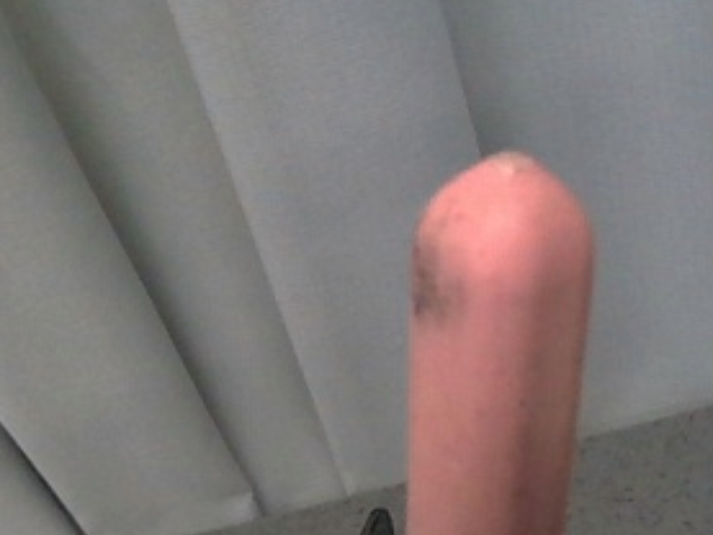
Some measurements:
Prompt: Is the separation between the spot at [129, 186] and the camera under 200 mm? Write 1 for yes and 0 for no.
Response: 0

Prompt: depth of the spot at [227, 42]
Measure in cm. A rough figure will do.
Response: I'd estimate 32 cm.

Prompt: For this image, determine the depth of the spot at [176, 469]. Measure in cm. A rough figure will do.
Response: The camera is 45 cm from the spot at [176, 469].

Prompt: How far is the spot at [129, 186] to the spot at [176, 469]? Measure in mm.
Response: Around 136 mm, point to point.

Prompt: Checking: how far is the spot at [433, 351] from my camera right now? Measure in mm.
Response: I'd estimate 57 mm.

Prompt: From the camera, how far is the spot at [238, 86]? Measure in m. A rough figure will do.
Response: Maybe 0.33 m.

